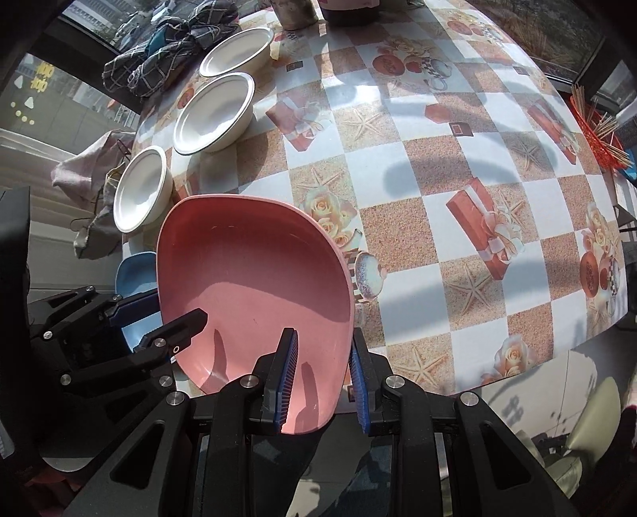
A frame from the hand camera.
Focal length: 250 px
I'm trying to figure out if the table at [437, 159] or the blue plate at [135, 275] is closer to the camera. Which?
the table
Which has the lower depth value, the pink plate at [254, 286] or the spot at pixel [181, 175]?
the pink plate at [254, 286]
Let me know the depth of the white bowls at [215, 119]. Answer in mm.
279 mm
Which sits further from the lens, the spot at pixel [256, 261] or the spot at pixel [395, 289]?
the spot at pixel [395, 289]
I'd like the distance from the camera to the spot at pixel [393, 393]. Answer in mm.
71 mm
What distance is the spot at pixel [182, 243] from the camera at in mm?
147 mm
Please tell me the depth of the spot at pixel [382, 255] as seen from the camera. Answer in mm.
217 mm
